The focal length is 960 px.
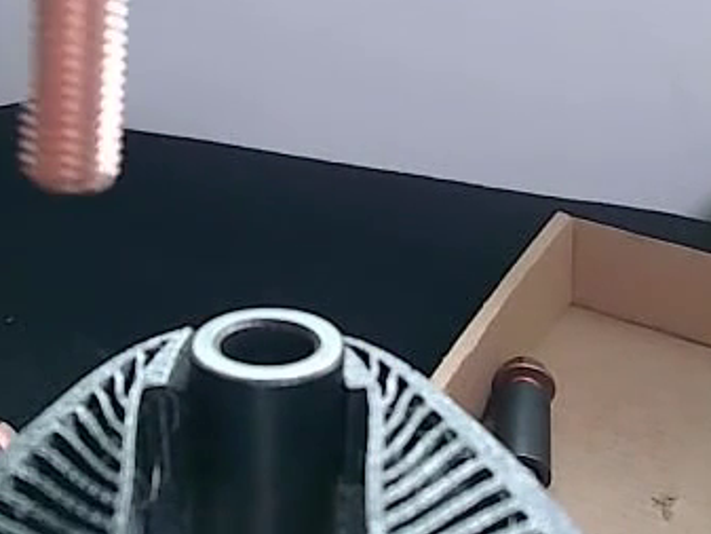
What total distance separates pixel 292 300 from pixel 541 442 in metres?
0.141

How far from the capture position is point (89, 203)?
0.483 m

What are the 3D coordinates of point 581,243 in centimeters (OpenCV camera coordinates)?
(8.9, -0.9, 38.6)

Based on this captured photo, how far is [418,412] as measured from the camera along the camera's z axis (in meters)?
0.116

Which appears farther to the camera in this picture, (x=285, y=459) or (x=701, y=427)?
(x=701, y=427)

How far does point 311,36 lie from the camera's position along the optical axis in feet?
1.629

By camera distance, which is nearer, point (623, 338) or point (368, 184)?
point (623, 338)

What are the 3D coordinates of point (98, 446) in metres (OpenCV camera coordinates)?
(-0.028, 0.020, 0.106)

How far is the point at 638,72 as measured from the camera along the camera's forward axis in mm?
458

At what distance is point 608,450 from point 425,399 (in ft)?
0.759

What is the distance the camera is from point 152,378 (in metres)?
0.118

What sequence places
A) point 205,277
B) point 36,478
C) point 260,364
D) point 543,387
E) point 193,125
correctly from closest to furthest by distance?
1. point 36,478
2. point 260,364
3. point 543,387
4. point 205,277
5. point 193,125

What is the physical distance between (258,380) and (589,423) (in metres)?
0.249

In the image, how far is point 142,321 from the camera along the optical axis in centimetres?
39.6

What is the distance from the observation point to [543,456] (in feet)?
0.989

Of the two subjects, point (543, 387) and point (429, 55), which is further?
point (429, 55)

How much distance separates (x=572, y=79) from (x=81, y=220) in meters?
0.251

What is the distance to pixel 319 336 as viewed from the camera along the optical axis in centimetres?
12.5

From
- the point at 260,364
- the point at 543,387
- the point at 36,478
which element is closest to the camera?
the point at 36,478

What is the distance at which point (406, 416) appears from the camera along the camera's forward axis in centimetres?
11.5

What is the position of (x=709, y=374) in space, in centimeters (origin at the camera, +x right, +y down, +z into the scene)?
(13.0, 3.9, 36.7)

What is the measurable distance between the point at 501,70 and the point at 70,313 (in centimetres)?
23.8

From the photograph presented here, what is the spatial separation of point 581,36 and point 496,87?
4.8 centimetres
